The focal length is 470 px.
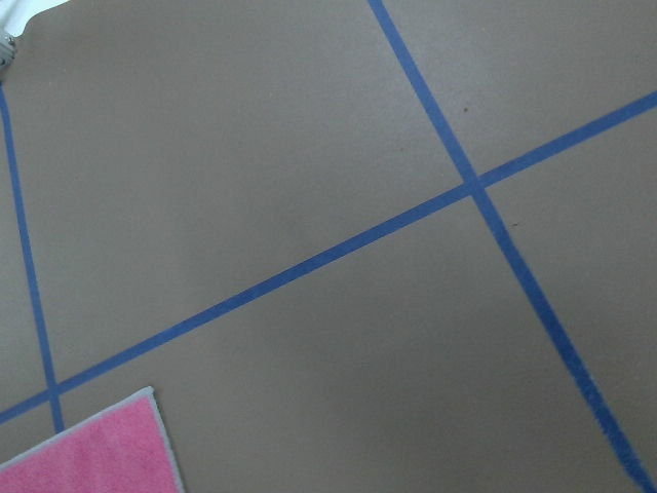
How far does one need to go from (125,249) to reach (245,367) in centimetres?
16.1

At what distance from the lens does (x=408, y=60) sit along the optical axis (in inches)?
14.73

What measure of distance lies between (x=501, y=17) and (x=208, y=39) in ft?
0.853

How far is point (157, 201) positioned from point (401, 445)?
28.7 cm

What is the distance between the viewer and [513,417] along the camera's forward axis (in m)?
0.297

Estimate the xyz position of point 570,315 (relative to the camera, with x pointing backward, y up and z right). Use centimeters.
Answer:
(-29.9, -4.5, 15.3)

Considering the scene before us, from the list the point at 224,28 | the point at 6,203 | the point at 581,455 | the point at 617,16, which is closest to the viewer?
the point at 581,455

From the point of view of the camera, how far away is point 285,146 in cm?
39.4

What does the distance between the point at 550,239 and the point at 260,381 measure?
229 mm

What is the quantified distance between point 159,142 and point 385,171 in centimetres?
21.8

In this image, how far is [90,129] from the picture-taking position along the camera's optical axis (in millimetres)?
471

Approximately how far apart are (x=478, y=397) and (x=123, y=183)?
1.167 ft

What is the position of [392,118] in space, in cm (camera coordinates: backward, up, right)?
(-36.8, 9.8, 5.0)

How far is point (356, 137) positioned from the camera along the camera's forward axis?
37.5 centimetres

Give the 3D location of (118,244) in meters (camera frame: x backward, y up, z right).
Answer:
(-0.428, 0.000, -0.190)

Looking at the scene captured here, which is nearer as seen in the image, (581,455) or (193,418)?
(581,455)

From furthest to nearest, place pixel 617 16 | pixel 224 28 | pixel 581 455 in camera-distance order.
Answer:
1. pixel 224 28
2. pixel 617 16
3. pixel 581 455

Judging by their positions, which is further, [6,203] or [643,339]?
[6,203]

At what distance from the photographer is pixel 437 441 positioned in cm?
30.8

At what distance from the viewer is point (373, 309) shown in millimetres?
341

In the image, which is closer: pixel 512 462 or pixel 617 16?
pixel 512 462

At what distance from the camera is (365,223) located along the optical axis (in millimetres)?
357

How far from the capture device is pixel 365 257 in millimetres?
351
